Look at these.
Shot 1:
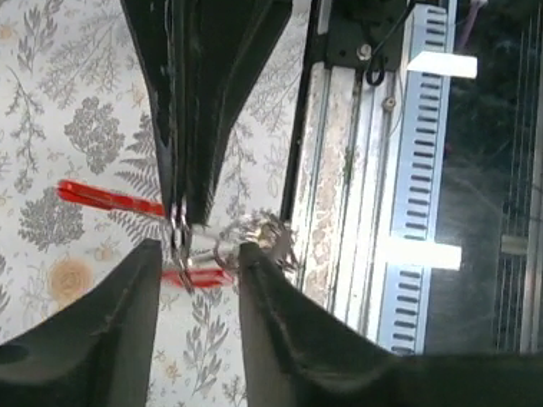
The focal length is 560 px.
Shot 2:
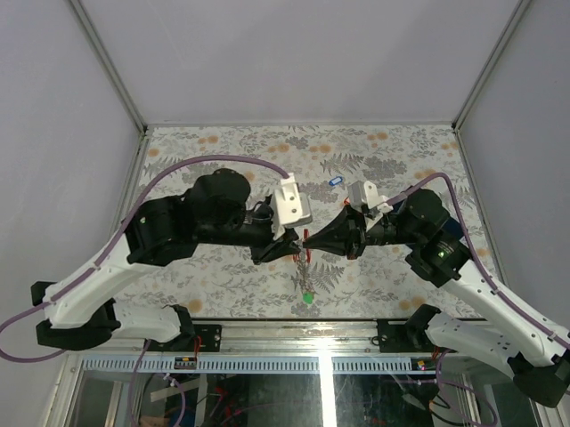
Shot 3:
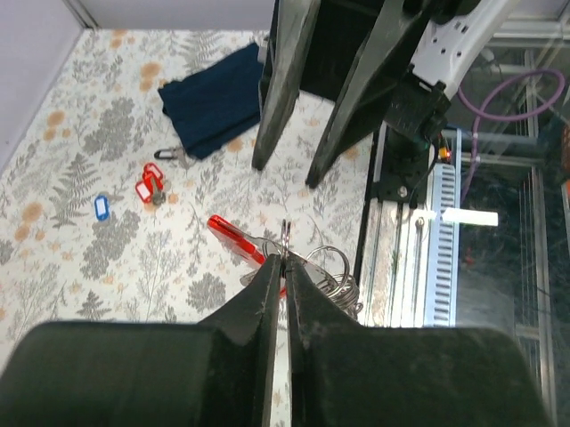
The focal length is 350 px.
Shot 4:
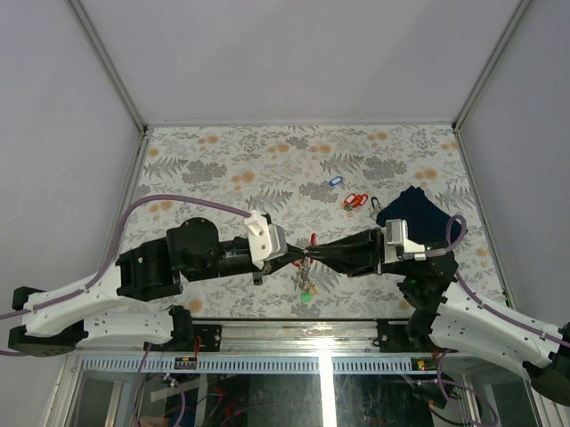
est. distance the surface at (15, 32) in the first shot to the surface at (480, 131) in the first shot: 46 cm
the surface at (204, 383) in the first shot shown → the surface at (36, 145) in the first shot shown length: 27 cm
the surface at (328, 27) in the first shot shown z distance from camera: 54 cm
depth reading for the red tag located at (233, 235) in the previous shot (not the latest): 17 cm
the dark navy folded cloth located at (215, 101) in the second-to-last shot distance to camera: 63 cm
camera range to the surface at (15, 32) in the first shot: 52 cm
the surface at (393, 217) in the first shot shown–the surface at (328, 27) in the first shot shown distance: 19 cm
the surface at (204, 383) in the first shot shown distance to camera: 49 cm
